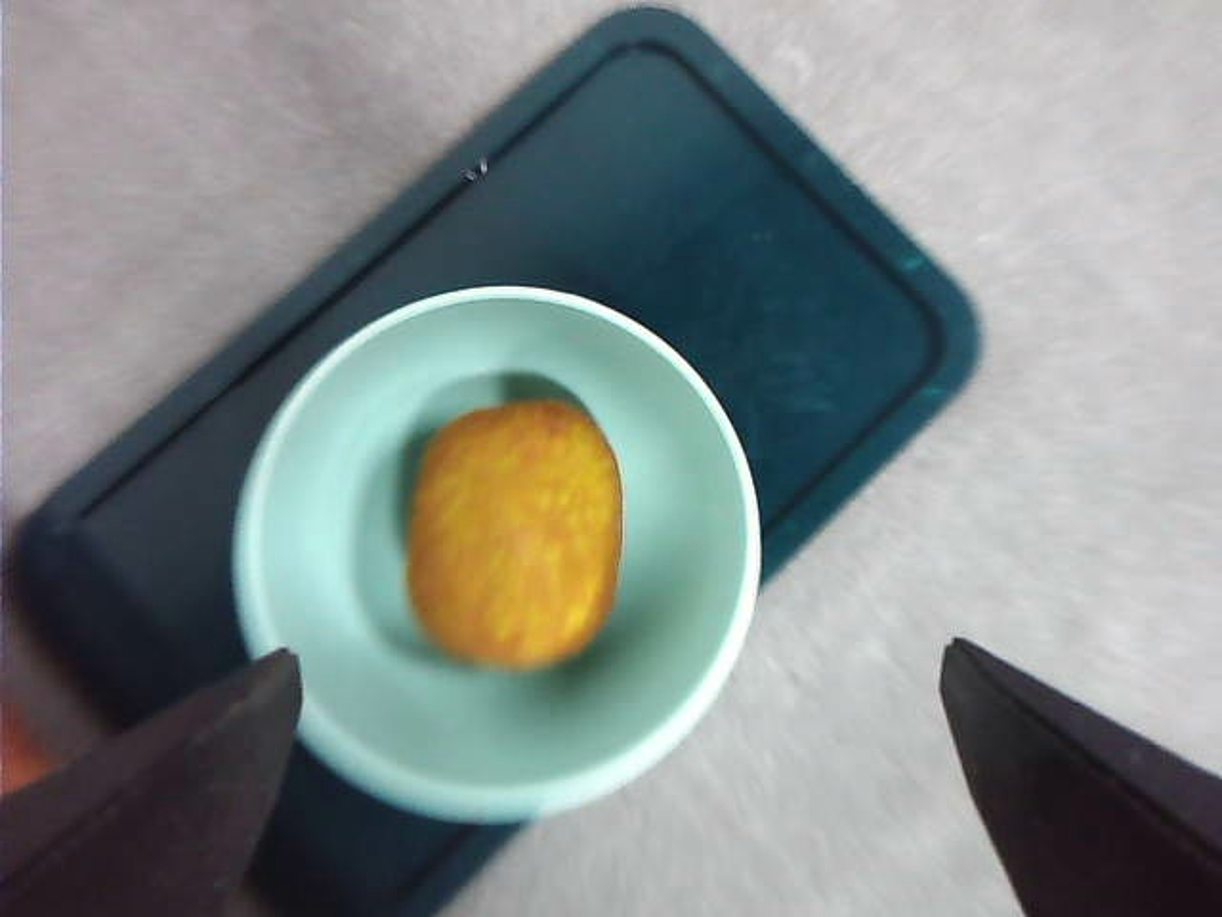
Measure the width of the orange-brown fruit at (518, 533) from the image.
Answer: approximately 0.055 meters
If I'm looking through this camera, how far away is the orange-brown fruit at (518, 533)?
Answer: approximately 0.216 meters
